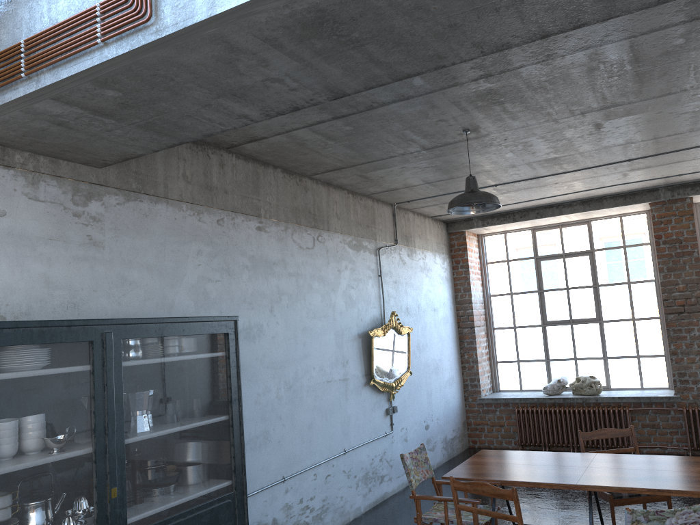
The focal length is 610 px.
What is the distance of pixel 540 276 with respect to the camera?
1066 cm

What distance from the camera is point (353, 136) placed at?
560cm

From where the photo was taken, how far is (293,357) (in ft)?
20.4

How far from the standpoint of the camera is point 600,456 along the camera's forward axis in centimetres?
519

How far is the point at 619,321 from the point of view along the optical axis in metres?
9.98

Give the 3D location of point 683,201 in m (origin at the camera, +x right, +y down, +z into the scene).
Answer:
(4.93, -0.90, 8.95)

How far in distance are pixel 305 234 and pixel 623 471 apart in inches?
150

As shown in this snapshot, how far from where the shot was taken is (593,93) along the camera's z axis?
4.97m

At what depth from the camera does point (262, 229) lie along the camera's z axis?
19.8ft

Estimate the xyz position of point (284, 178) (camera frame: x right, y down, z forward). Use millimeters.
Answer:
(-703, -900, 6462)

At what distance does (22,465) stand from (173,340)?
1208mm

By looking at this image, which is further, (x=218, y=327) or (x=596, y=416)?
(x=596, y=416)

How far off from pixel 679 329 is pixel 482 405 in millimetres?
3261

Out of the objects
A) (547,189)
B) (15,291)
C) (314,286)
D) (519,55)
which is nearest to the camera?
(15,291)

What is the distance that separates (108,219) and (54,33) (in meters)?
1.73

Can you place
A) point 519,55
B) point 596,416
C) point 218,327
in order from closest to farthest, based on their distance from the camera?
point 519,55
point 218,327
point 596,416

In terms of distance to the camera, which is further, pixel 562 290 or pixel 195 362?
pixel 562 290

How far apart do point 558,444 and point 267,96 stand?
26.5 feet

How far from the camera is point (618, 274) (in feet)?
33.0

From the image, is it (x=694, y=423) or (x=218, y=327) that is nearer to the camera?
(x=218, y=327)

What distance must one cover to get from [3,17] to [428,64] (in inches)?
88.9

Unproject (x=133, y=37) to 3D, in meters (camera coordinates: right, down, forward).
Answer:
(-0.96, -1.00, 2.69)

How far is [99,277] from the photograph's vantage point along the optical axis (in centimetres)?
431
